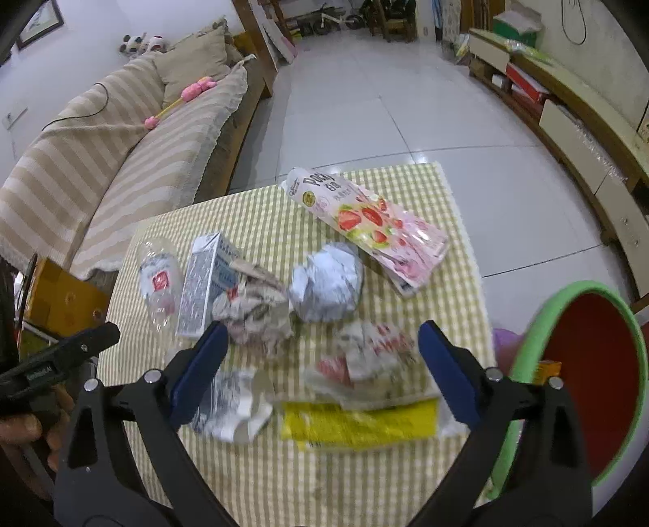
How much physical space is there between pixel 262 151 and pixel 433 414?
1281mm

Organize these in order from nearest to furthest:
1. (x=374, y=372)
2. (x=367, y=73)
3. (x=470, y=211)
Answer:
(x=374, y=372) → (x=470, y=211) → (x=367, y=73)

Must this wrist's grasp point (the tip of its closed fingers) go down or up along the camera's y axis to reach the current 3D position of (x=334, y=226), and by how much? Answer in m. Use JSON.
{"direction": "up", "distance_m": 0.060}

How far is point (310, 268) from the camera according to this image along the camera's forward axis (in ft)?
0.648

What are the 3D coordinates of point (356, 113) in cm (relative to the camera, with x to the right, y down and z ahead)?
(17.7, -75.1, 117.5)

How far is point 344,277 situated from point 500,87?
1.658 meters

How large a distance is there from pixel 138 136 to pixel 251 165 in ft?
2.167

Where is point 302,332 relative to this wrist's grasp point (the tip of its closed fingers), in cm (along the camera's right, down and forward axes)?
(-2.0, 3.6, 9.2)

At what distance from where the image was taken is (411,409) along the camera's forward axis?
0.125 meters

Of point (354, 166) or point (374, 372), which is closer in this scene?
point (374, 372)

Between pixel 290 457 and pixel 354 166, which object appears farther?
pixel 354 166

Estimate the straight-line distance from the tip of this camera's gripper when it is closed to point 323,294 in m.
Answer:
0.056

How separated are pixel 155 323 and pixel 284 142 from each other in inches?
45.24

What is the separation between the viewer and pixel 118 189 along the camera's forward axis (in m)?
0.678

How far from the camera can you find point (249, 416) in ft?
0.566

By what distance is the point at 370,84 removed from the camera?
1.347 m

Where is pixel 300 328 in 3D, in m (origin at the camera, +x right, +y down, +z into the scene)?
(-0.021, 0.069, 0.224)

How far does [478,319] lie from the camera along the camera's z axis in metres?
0.187

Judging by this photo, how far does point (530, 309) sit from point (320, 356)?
0.689 meters

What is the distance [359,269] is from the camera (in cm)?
20.4

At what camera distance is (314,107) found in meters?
1.319

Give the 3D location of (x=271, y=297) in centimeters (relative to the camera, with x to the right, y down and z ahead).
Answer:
(-4.1, 3.4, 19.3)

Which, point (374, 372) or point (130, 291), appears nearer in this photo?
point (374, 372)

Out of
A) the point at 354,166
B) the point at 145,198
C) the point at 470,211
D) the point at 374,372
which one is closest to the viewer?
the point at 374,372

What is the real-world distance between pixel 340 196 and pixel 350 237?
41 millimetres

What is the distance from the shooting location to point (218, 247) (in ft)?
0.761

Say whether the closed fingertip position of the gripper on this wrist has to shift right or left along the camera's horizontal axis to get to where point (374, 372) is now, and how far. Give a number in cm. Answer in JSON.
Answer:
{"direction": "right", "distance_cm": 3.1}
